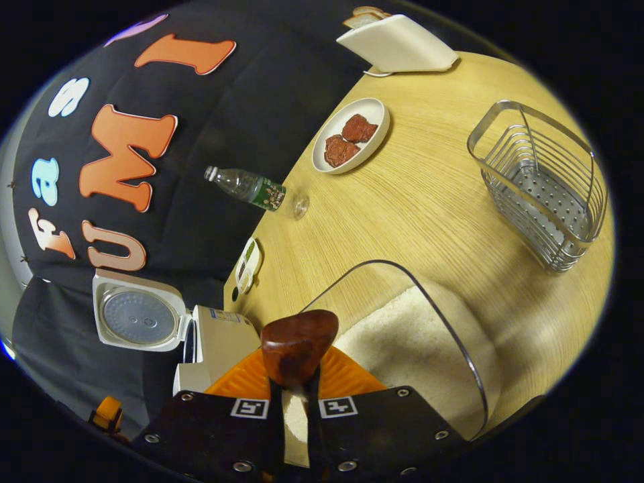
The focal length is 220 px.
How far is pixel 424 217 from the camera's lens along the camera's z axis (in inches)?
8.64

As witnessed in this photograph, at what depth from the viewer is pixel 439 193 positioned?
209 millimetres

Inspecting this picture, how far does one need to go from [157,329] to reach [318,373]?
0.499 metres

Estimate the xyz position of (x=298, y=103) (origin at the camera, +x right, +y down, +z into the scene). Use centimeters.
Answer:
(-4.8, -44.5, 49.1)

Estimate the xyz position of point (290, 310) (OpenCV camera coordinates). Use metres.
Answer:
(-0.054, 0.145, 0.372)

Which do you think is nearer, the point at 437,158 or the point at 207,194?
the point at 437,158

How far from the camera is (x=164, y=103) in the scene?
0.339 m

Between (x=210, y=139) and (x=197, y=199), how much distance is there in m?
0.219

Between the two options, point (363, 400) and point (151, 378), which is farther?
point (151, 378)

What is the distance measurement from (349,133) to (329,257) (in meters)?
0.268

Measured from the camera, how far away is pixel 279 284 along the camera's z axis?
44.7 cm

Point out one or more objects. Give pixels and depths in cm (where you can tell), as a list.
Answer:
- wire chopstick holder (545,184)
- plastic bottle (249,188): 36.7 cm
- wooden table (431,201): 21.7 cm
- small dish (248,265): 60.0 cm
- wooden spoon (298,345): 7.9 cm
- cooker (212,342)

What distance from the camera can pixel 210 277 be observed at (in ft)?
2.599

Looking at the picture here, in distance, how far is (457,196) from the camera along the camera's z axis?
18.8 cm

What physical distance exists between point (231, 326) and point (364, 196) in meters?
0.355

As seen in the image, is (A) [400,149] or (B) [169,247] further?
(B) [169,247]

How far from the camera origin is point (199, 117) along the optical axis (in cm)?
41.9

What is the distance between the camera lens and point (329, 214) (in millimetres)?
378
